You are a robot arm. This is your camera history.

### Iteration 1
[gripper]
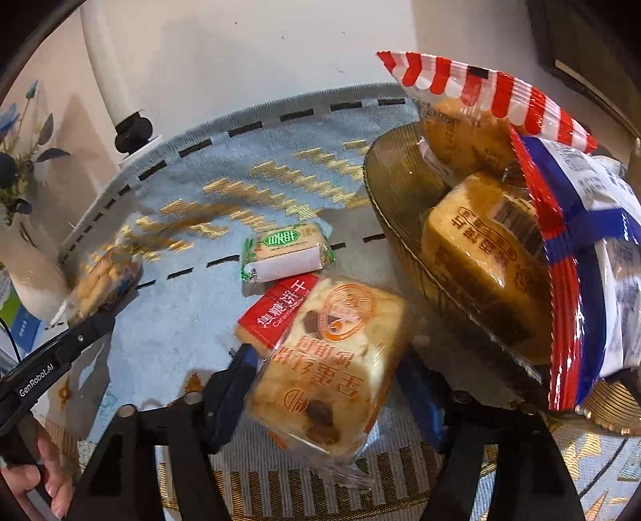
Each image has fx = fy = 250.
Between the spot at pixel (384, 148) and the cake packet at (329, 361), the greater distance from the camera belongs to the spot at pixel (384, 148).

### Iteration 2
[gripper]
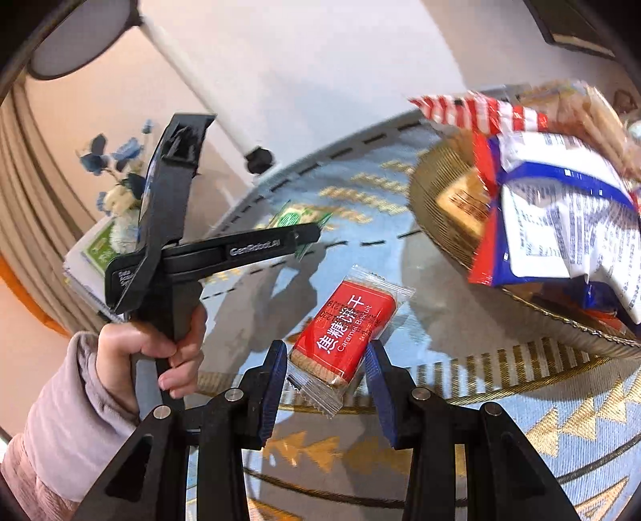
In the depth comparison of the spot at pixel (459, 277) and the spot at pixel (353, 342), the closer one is the spot at pixel (353, 342).
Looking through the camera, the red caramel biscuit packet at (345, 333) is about 12.4 cm away.
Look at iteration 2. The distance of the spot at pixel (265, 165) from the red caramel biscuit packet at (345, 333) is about 24.8 cm.

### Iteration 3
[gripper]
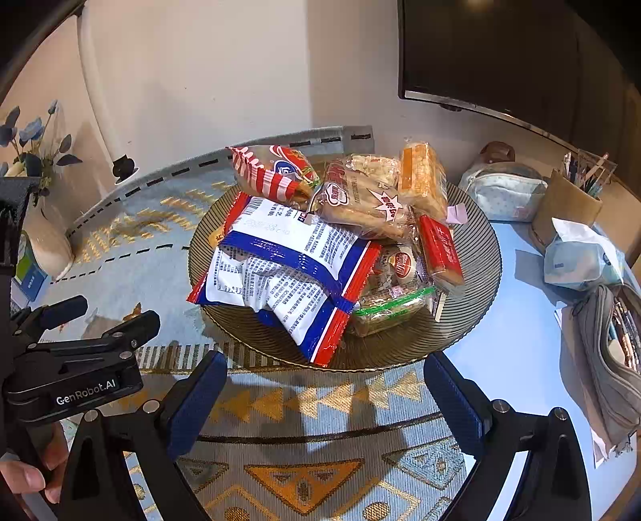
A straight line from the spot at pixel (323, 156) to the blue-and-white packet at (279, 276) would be 22.1 cm long.
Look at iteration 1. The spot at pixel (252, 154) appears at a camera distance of 16.7 cm.
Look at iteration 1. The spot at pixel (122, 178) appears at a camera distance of 13.7 cm.
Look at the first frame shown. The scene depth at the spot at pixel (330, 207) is 19.9 cm.
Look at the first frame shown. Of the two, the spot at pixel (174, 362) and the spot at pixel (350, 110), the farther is the spot at pixel (350, 110).
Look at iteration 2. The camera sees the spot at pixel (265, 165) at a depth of 28.0 cm.
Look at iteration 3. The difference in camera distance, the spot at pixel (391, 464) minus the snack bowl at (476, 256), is -4.4 cm.
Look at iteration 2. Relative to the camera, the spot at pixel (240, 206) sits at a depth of 33.9 cm.
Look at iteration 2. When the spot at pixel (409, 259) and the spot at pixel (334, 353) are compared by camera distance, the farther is the spot at pixel (409, 259).
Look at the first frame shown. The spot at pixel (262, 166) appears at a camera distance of 17.6 cm.
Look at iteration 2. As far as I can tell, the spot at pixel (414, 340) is 16.0 cm from the camera.
